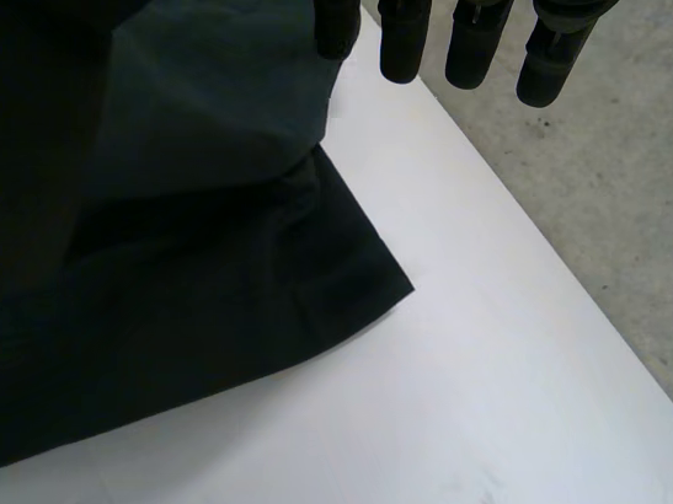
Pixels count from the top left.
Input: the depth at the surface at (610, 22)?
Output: 19.8 in
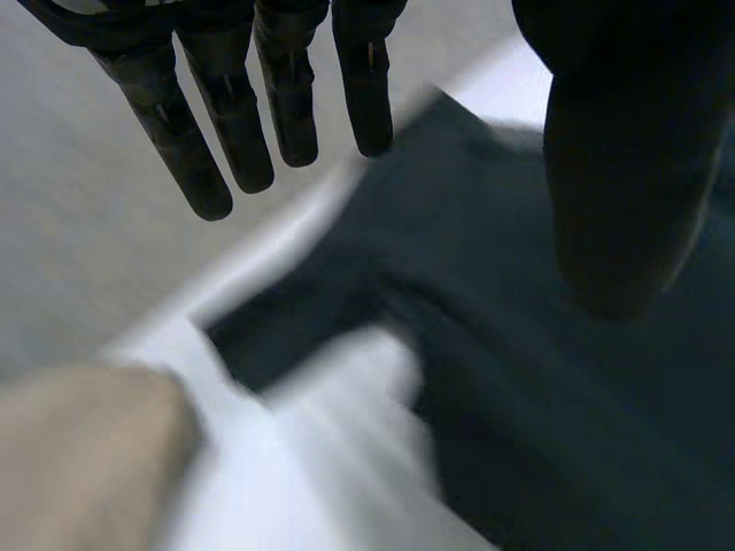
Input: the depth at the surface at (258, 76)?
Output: 27.2 in
